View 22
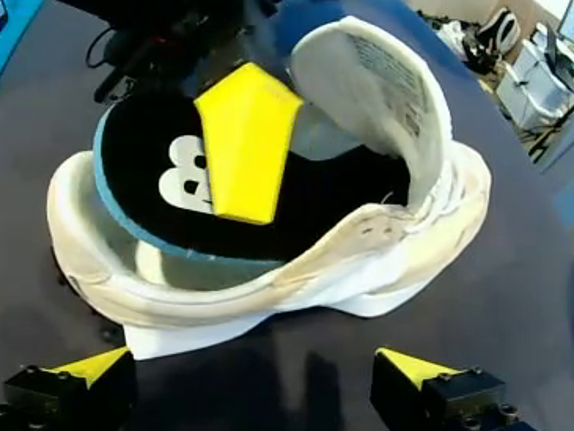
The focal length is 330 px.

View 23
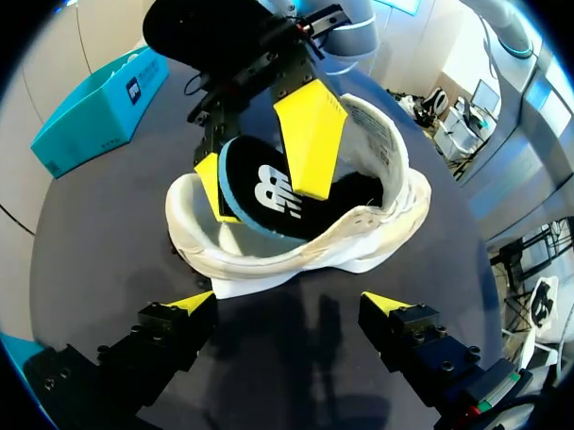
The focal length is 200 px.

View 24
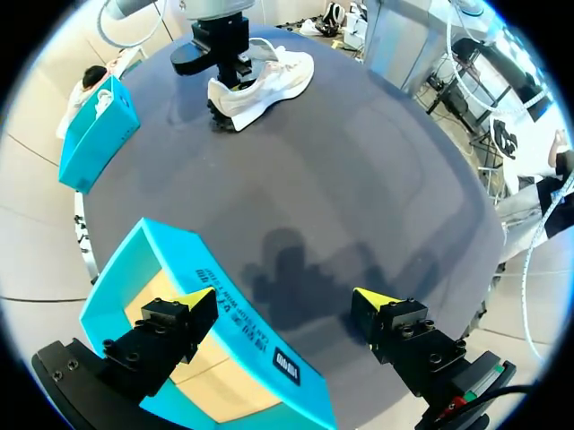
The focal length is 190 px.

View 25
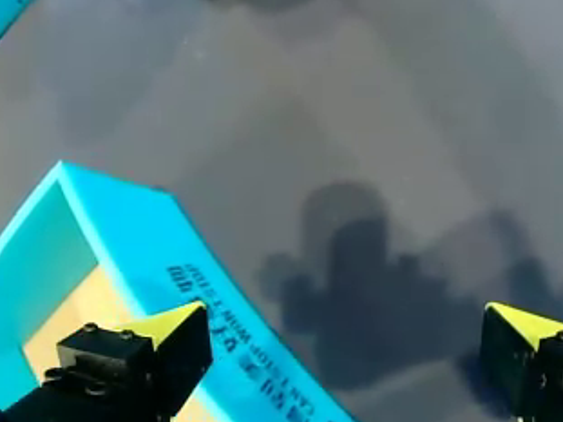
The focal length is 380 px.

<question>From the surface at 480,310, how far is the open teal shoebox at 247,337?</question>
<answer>~0.186 metres</answer>
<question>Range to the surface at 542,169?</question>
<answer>~0.273 metres</answer>
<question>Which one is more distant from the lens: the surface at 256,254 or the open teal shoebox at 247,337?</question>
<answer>the surface at 256,254</answer>
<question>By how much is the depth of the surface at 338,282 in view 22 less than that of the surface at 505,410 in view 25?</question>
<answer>0.115 metres</answer>
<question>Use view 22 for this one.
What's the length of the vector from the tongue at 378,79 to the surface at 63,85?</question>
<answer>~0.325 metres</answer>
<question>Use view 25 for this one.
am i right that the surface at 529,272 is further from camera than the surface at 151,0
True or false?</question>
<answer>false</answer>
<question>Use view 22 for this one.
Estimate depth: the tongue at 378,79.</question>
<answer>~0.105 metres</answer>
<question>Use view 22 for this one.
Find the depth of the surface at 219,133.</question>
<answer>~0.088 metres</answer>
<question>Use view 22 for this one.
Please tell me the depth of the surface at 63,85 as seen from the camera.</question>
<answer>~0.273 metres</answer>
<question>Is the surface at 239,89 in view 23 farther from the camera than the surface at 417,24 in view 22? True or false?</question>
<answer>false</answer>
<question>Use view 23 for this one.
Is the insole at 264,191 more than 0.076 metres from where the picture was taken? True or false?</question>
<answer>true</answer>
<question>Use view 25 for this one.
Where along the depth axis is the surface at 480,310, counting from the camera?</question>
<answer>~0.277 metres</answer>
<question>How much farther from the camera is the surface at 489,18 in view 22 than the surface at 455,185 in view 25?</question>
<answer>1.907 metres</answer>
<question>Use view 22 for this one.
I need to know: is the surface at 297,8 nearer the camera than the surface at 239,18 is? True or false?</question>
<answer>false</answer>
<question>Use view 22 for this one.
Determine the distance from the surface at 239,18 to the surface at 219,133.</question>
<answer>~0.048 metres</answer>
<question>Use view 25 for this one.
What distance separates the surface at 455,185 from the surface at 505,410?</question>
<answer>~0.211 metres</answer>
